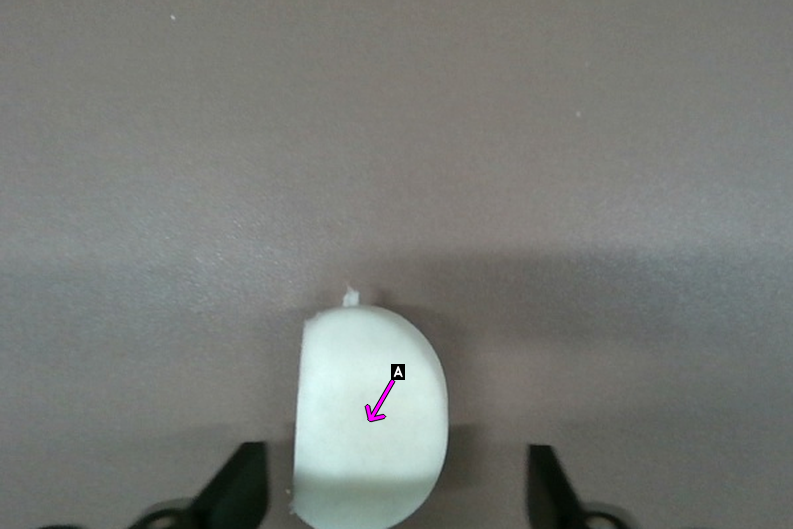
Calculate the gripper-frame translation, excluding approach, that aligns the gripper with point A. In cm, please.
left: 0.5, up: 2.8
